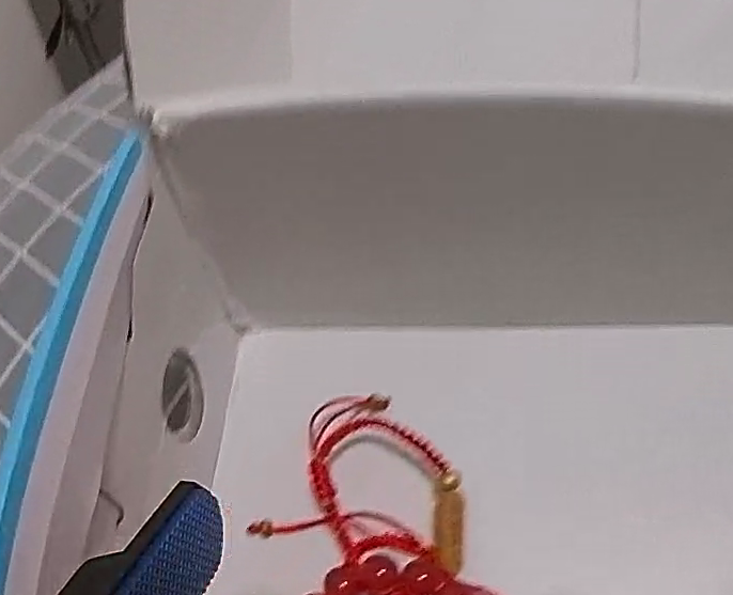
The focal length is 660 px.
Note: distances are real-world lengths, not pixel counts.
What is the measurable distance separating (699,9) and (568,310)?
10.15 inches

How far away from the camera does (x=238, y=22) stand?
29.9 cm

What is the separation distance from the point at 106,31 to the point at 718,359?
660 mm

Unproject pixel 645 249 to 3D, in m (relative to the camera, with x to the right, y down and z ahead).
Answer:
(0.105, -0.019, 0.232)

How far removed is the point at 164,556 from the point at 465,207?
0.165m

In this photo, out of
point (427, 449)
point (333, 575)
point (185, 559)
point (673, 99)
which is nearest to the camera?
point (185, 559)

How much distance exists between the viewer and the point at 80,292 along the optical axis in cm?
17.1

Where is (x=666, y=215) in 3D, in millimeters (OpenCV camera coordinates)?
(107, -30, 218)

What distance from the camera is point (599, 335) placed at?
0.270 metres

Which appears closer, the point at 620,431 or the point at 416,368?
the point at 620,431

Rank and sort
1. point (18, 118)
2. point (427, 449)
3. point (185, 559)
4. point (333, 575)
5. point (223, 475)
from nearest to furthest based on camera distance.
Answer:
point (185, 559) → point (333, 575) → point (427, 449) → point (223, 475) → point (18, 118)

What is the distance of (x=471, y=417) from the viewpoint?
25.6 centimetres

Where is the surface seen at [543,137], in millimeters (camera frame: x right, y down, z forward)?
(55, -52, 200)

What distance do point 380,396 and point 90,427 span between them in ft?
0.405

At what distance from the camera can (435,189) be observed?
22.3 centimetres

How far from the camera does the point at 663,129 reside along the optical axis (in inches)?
7.49

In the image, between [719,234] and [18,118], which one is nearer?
[719,234]

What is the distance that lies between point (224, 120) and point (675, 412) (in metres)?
0.204

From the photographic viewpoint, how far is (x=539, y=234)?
0.233m

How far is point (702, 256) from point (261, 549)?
0.673 ft

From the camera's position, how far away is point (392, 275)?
10.23 inches

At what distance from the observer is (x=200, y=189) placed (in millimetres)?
230

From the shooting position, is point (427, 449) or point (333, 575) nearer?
point (333, 575)
